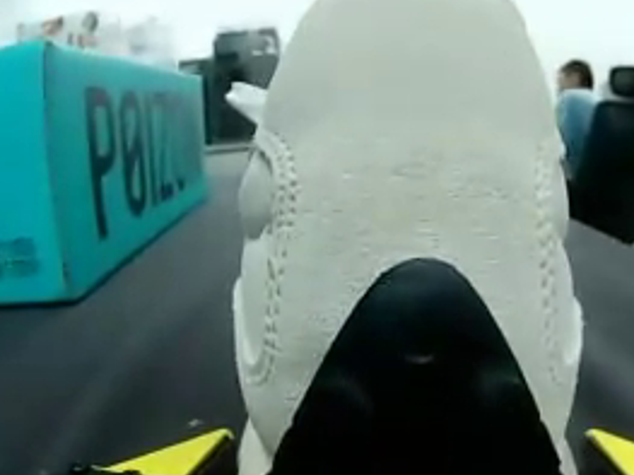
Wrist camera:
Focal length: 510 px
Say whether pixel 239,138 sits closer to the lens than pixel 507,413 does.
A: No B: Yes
A
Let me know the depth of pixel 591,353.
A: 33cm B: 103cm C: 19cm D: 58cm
C
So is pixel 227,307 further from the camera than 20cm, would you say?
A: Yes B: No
A
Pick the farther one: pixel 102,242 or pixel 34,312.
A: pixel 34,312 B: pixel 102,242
B
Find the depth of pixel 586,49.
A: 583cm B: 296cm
B
